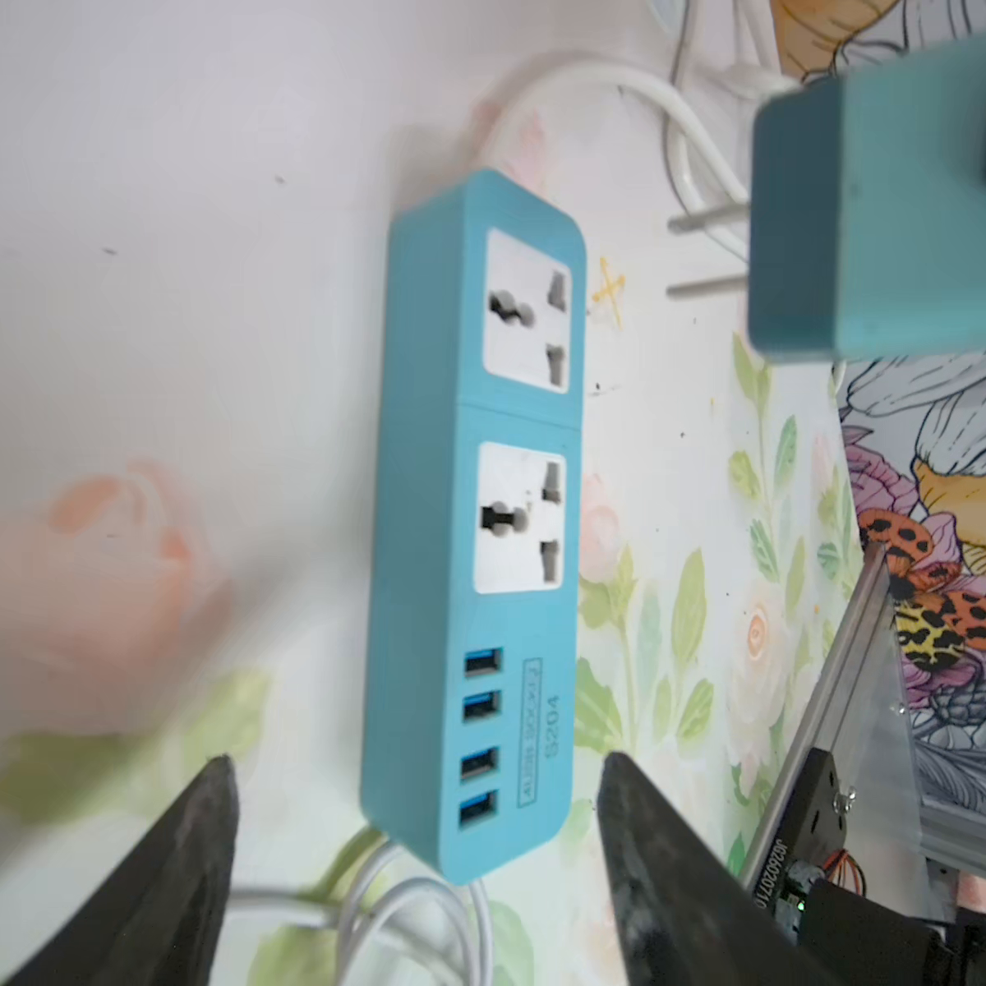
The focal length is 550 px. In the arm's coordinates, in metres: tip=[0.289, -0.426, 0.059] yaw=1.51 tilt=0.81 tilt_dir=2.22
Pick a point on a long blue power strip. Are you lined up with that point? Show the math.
Long blue power strip: at (467, 771)
Spot straight below the gripper: (297, 702)
Gap right in the image ≈ 0.030 m
Gap up in the image ≈ -0.015 m
Image right, in the arm's axes = (cos(yaw), sin(yaw)) = (cos(1.51), sin(1.51)) = (0.061, 0.998)
Image up, in the arm's axes = (-sin(yaw), cos(yaw)) = (-0.998, 0.061)
Move = gap right * image right + gap up * image up = 0.030 * (0.061, 0.998) + (-0.015) * (-0.998, 0.061) = (0.017, 0.029) m
Target = tip + move = (0.289, -0.426) + (0.017, 0.029) = (0.306, -0.397) m
Distance to move = sqrt(0.017^2 + 0.029^2) = 0.034 m
Lined up (within 0.02 m)? 0.034 >= 0.02, so no
